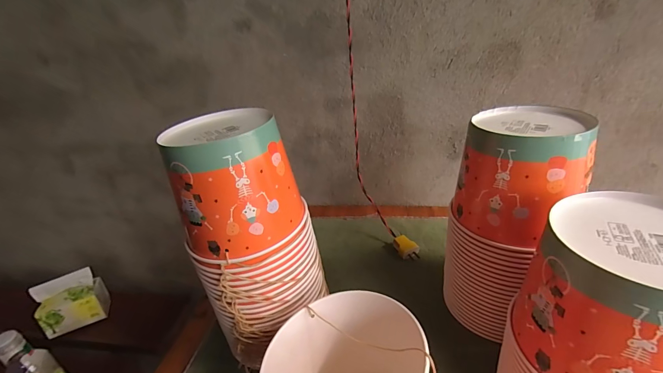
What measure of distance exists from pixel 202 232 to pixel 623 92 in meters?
0.778

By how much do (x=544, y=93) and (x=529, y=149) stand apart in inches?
15.46

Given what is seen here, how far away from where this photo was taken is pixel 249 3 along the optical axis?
64.8cm

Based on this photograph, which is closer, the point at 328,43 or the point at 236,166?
the point at 236,166

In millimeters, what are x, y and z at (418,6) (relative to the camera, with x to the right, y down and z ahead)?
(165, -343, 600)

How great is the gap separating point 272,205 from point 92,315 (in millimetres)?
794

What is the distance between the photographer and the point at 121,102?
31.64 inches

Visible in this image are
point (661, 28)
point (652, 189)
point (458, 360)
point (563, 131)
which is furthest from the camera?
point (652, 189)

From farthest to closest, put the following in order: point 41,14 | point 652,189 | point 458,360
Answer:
point 41,14 > point 652,189 > point 458,360

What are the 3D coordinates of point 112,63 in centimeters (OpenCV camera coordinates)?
(-53.2, -29.9, 76.6)

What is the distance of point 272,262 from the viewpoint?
0.374 m

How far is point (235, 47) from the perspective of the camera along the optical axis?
2.289 feet

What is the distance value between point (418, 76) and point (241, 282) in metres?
0.532

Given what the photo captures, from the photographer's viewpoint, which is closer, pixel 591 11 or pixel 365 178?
pixel 591 11

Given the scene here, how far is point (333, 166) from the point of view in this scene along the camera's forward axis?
2.585 feet

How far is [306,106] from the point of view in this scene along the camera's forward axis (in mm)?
732

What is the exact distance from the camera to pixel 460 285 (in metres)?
0.465

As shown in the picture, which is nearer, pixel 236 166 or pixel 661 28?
pixel 236 166

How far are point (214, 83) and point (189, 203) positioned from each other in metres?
0.501

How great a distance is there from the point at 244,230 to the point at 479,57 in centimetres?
56.4

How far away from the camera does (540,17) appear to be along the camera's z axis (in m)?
0.574

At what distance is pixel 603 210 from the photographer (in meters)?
0.290

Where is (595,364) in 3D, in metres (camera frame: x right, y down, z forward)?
(0.206, 0.138, 0.245)
